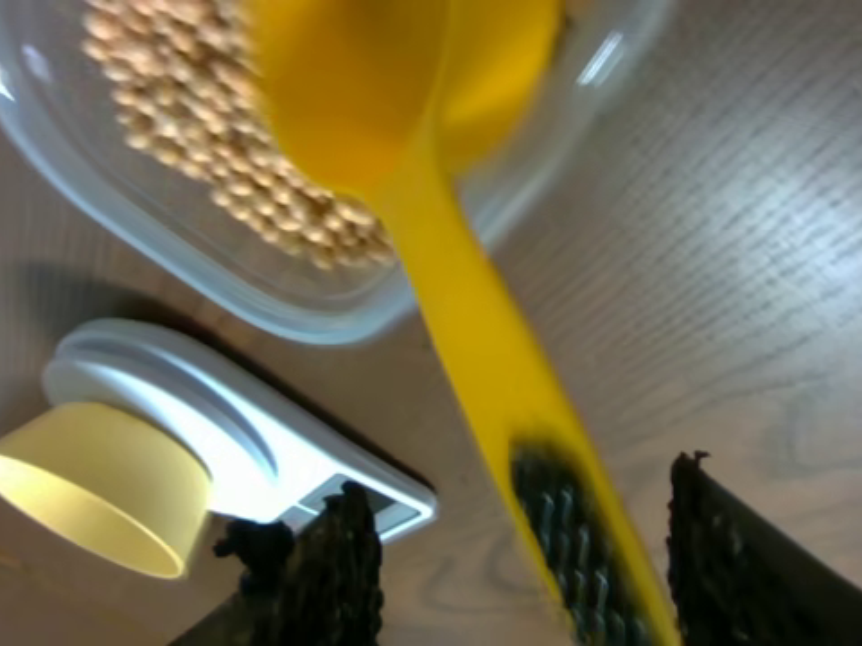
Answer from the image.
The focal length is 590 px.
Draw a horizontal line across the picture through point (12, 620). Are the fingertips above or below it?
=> above
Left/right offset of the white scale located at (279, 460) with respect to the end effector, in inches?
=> left 5.0 in
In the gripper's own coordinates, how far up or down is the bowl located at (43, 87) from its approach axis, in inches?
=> up 2.5 in
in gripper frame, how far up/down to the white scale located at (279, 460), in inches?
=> down 5.4 in
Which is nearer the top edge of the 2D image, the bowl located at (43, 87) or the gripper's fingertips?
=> the bowl located at (43, 87)
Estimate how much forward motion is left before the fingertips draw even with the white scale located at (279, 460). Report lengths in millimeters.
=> 194 mm
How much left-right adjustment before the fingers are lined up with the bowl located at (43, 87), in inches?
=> left 4.4 in
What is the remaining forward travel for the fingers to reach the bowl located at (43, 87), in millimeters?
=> 79 mm
